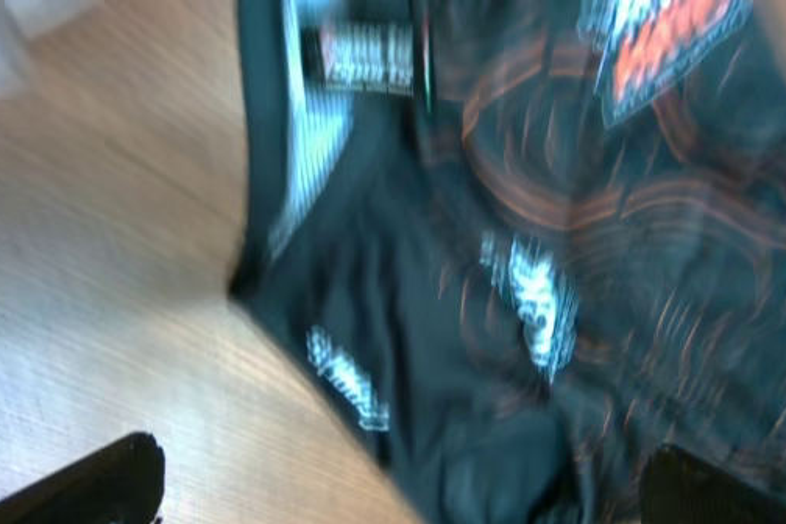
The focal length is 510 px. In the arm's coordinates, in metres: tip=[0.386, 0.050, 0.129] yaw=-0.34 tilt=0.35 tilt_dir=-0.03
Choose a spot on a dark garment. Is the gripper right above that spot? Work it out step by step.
Dark garment: pixel (701, 223)
Spot straight below the gripper: (297, 254)
Error right in the image ~ 0.227 m
Error up in the image ~ -0.001 m
Image right, in the arm's axes = (cos(yaw), sin(yaw)) = (cos(-0.34), sin(-0.34)) = (0.943, -0.333)
Image up, in the arm's axes = (-sin(yaw), cos(yaw)) = (0.333, 0.943)
Move = error right * image right + error up * image up = 0.227 * (0.943, -0.333) + (-0.001) * (0.333, 0.943) = (0.214, -0.077) m
Goal = tip + move = (0.386, 0.050) + (0.214, -0.077) = (0.600, -0.027) m
Length of the move = sqrt(0.214**2 + (-0.077)**2) = 0.227 m
Lined up (within 0.02 m)? 0.227 >= 0.02, so no
